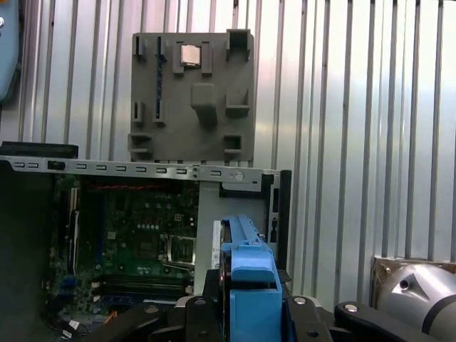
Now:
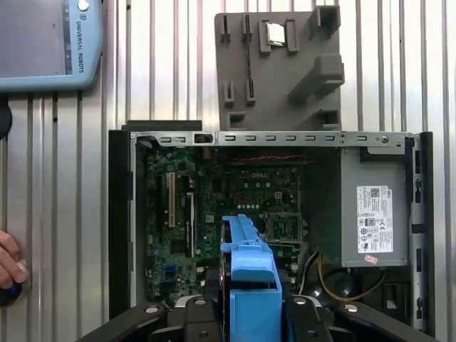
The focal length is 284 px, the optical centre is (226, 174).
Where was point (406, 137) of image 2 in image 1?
[263, 174]
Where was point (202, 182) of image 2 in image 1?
[106, 199]
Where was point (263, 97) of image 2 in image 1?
[174, 118]
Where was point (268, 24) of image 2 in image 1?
[183, 46]
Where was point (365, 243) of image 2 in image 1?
hidden
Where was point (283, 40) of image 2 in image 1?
[197, 62]
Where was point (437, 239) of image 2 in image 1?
[349, 272]
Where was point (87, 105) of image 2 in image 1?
[6, 117]
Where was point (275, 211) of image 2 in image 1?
[176, 232]
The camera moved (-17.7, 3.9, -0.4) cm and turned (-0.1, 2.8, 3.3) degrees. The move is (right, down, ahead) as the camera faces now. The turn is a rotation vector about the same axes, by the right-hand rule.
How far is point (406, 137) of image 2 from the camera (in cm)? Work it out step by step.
Same point in image 1: (263, 174)
Lens distortion: small
Without the rotation = (263, 174) rotated by (0.1, -2.8, -3.3) degrees = (249, 172)
Disparity in x = 249 - 406 = -157 px
Pixels from centre = 249 - 226 = 23 px
Depth = (focal length * move right - pixels from centre * move ahead) / disparity = (284 * (-17.7) - 23 * (-0.4)) / (-157) = (-5026.8 - (-9.2)) / (-157) = -5017.6 / (-157) = 32.0 cm
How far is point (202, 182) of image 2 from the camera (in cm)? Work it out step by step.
Same point in image 1: (106, 199)
Lens distortion: small
Without the rotation = (106, 199) rotated by (0.1, -2.8, -3.3) degrees = (91, 206)
Disparity in x = 91 - 202 = -111 px
Pixels from centre = 91 - 226 = -135 px
Depth = (focal length * move right - pixels from centre * move ahead) / disparity = (284 * (-17.7) - (-135) * (-0.4)) / (-111) = (-5026.8 - 54) / (-111) = -5080.8 / (-111) = 45.8 cm
